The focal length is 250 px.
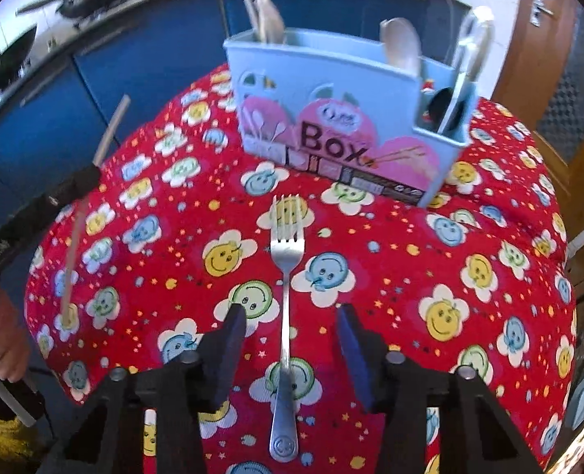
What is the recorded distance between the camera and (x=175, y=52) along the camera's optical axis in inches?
17.61

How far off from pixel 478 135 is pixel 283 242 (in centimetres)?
29.2

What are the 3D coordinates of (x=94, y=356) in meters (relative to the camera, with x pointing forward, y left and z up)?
(0.138, 0.159, -0.094)

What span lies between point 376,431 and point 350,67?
0.216m

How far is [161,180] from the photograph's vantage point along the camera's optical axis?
0.738 feet

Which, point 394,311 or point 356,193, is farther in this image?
point 356,193

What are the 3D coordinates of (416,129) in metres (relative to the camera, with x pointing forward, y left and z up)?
(0.139, -0.081, 0.071)

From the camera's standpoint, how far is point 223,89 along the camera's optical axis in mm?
310

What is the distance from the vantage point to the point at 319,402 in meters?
0.123

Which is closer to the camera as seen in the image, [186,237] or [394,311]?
[394,311]

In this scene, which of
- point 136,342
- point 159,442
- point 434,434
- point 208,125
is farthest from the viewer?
point 208,125

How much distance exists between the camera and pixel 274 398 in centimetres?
12.6

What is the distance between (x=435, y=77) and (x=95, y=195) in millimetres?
357

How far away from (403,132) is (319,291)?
4.75 inches

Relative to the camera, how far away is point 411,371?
6.6cm

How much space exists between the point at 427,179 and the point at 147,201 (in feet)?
0.804

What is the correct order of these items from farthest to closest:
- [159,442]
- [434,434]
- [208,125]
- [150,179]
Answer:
[208,125] > [150,179] > [434,434] > [159,442]

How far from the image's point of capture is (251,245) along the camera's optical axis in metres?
0.180

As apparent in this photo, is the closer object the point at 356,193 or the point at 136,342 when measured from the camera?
the point at 136,342

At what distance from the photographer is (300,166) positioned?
0.700 ft

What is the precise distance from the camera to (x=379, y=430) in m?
0.108

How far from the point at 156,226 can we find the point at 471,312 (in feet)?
0.849

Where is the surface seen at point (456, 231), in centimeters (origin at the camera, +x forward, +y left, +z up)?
(17.2, -13.3, 0.6)
